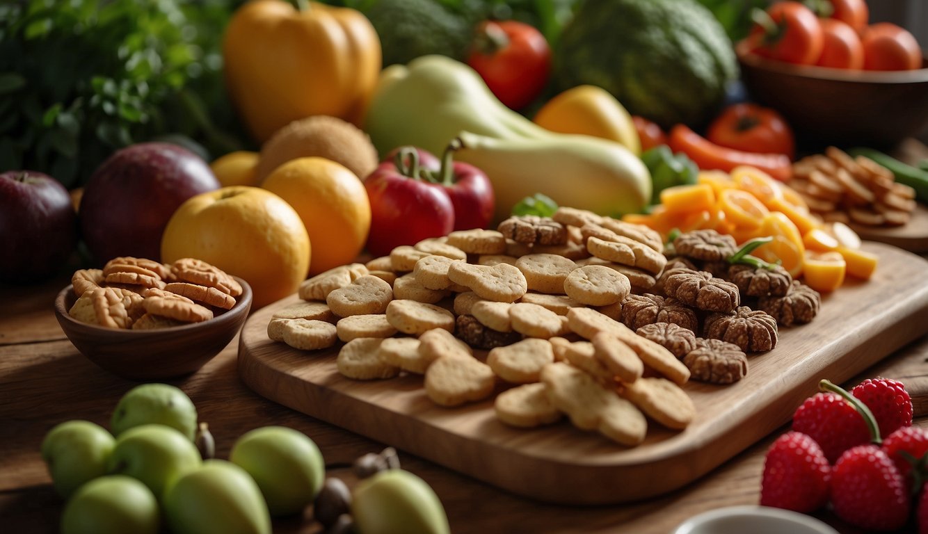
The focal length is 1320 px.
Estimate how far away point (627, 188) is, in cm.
86.9
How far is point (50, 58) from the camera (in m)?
0.864
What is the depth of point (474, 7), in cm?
106.5
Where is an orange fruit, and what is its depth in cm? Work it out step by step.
Location: (243, 239)
Endpoints: (172, 215), (308, 263)
Apparent size = √((308 - 172)² + (263 - 215)²) = 144 px
Real size ≈ 7.9 cm
Distance = focal length × real size / apparent size = 1320 × 7.9 / 144 = 72.4 cm
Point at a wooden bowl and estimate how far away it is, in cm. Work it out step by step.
Location: (153, 342)
Endpoints: (72, 342), (236, 333)
Apparent size = √((236 - 72)² + (342 - 333)²) = 164 px
Real size ≈ 8.0 cm
Distance = focal length × real size / apparent size = 1320 × 8.0 / 164 = 64.4 cm
